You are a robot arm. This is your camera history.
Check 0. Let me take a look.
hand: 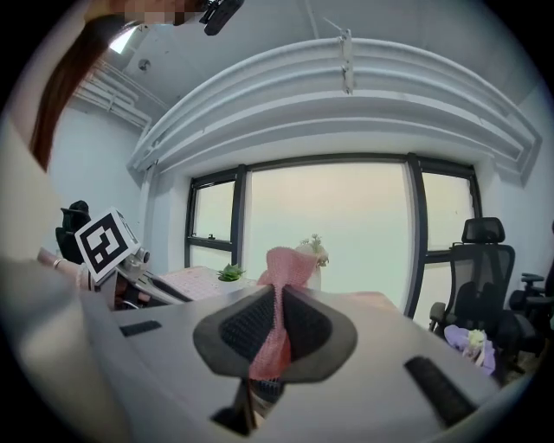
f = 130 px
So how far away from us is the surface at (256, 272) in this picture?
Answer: Around 1330 mm
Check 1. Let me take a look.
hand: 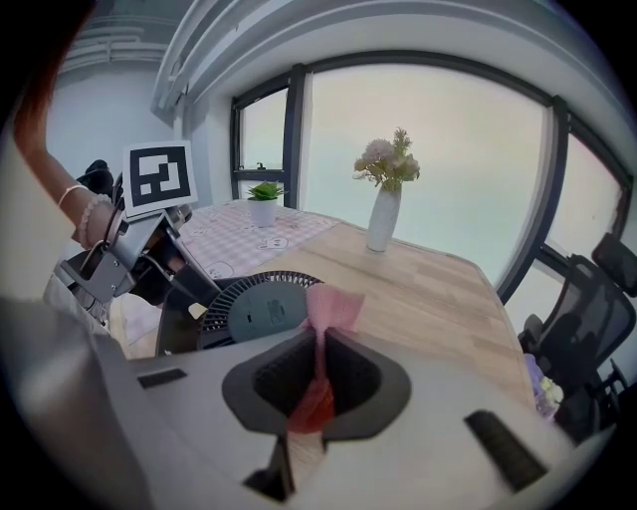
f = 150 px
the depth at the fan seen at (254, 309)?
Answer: Around 120 mm
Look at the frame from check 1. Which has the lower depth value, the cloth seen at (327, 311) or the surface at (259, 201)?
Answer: The cloth seen at (327, 311)
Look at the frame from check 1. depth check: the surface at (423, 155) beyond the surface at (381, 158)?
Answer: Yes
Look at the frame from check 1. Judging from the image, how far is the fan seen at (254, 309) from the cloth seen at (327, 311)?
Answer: Around 64 mm
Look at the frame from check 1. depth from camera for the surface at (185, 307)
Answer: Around 136 mm
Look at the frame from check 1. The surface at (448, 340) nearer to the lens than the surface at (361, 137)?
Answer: Yes
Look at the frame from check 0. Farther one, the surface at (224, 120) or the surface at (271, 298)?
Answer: The surface at (224, 120)
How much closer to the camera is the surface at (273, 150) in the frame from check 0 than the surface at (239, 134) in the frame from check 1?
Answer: 207 mm
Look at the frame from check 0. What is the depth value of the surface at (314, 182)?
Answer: Around 1163 mm
